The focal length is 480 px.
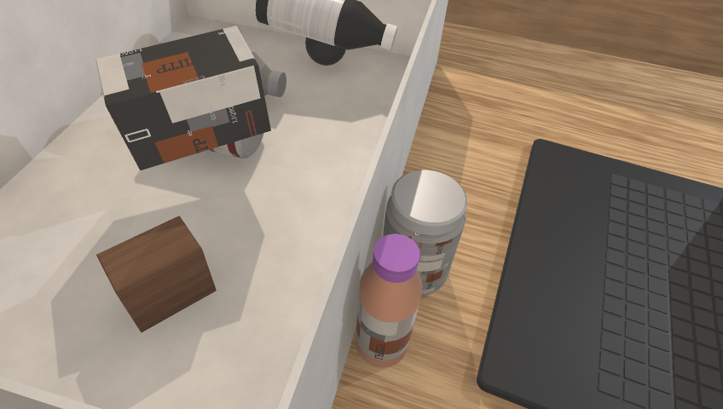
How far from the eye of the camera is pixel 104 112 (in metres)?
0.586

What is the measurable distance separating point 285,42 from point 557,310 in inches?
20.82

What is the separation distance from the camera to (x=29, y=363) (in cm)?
37.8

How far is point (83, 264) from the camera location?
0.441m

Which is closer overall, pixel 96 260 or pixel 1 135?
pixel 96 260

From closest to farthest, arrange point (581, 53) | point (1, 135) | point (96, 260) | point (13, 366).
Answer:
point (13, 366)
point (96, 260)
point (1, 135)
point (581, 53)

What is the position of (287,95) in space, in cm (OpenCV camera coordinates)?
(-9.6, -14.2, 62.6)

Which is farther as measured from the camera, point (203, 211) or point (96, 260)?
point (203, 211)

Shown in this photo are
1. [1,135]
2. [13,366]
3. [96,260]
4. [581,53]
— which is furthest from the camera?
[581,53]

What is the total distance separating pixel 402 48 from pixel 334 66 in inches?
4.15

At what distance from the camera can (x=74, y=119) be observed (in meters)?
0.574

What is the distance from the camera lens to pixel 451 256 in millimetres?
405

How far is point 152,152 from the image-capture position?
0.425 meters

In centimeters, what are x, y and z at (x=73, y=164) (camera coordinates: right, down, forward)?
(-31.5, -4.3, 52.5)

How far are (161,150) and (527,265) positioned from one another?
352 mm

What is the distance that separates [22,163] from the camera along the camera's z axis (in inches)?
20.33

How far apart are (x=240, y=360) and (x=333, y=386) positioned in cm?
8.6

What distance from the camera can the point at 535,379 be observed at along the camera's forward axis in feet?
1.243

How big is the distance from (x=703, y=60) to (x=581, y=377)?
61.3 cm

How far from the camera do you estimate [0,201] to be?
0.486 m

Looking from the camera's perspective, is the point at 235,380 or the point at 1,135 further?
the point at 1,135

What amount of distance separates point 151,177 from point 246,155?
0.344 ft

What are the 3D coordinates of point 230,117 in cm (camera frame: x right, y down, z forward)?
(-11.8, -7.9, 43.4)
